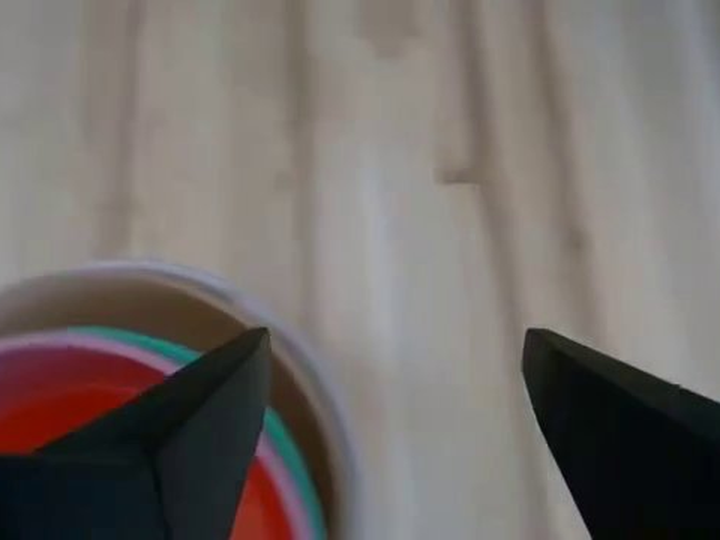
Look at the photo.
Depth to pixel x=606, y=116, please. Roughly 32.4 cm.
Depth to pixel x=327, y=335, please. Roughly 27.8 cm.
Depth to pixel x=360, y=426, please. Roughly 26.9 cm.
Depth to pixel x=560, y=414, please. Roughly 9.1 cm.
